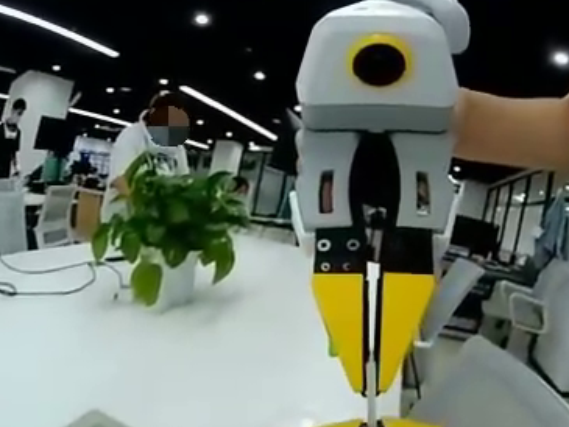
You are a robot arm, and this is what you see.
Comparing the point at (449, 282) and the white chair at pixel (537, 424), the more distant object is the point at (449, 282).
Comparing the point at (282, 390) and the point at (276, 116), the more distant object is the point at (276, 116).
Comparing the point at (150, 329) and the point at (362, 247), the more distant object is the point at (150, 329).
